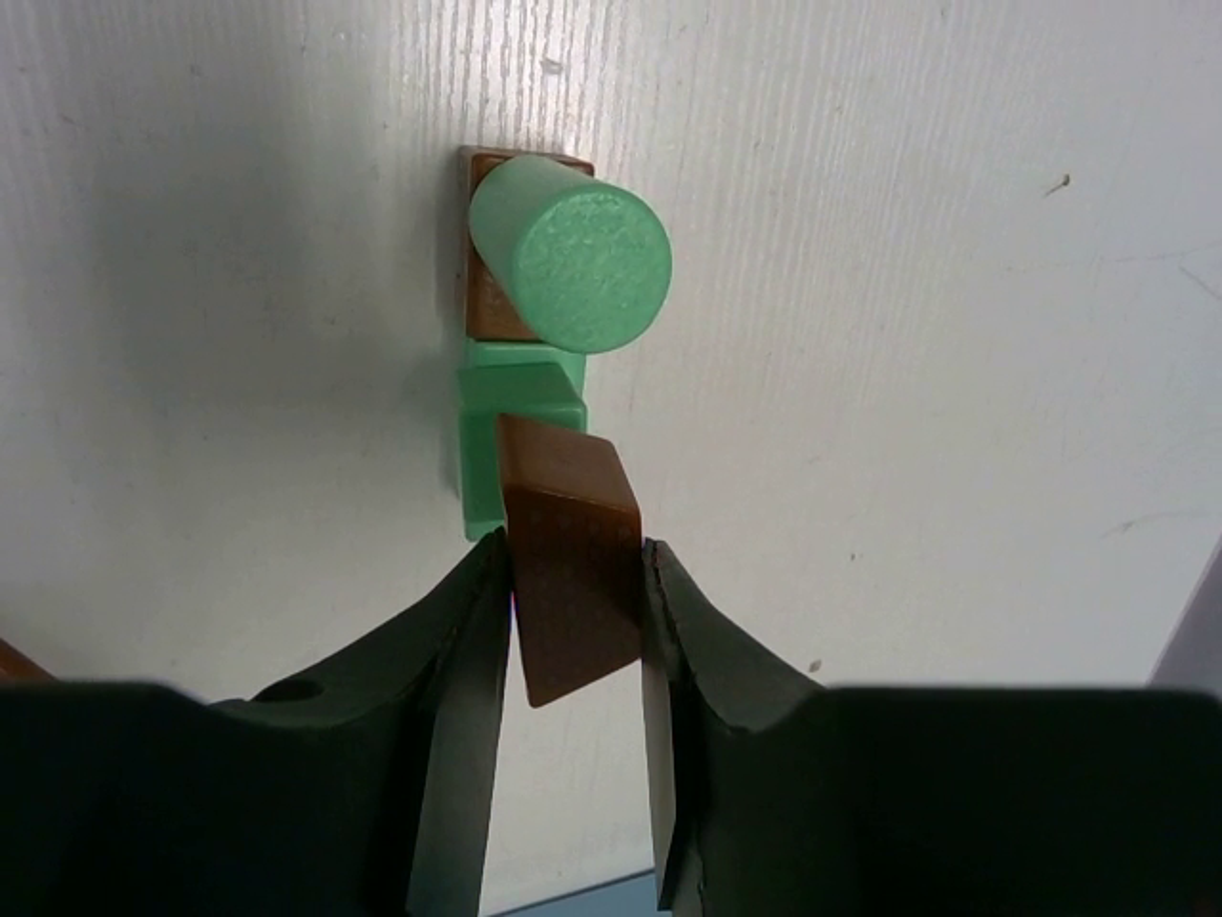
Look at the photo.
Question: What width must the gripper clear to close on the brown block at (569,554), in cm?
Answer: 2.4

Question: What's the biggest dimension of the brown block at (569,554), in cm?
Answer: 5.1

